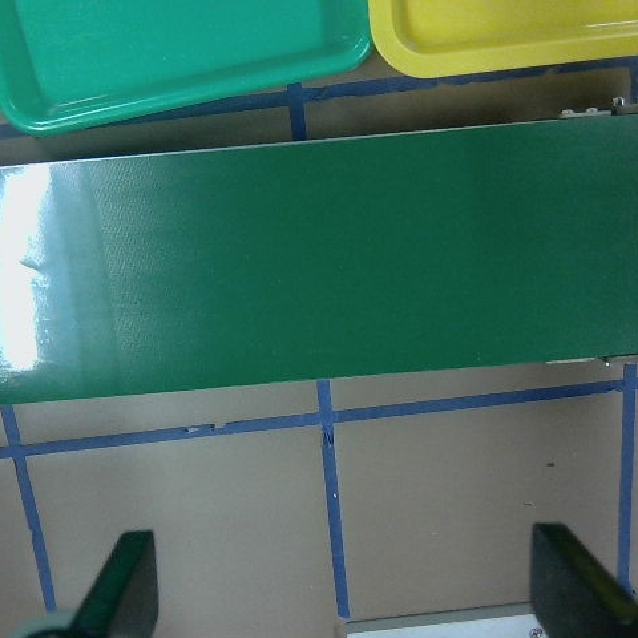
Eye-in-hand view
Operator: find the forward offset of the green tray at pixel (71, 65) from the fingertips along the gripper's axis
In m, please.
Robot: 0.279
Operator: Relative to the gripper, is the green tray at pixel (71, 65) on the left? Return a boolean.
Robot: True
